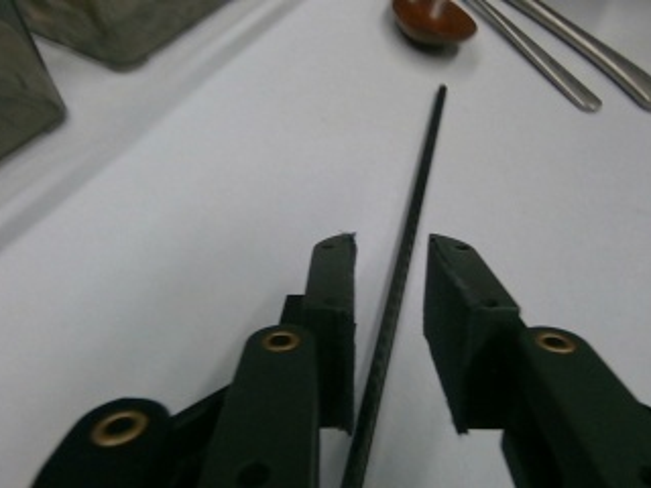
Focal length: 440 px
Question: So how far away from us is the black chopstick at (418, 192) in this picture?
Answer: 17.6 cm

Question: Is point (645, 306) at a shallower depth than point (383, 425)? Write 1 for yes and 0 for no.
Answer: 0

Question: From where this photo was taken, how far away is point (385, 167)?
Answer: 18.5 cm

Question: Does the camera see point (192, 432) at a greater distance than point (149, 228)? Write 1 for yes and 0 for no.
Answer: 0

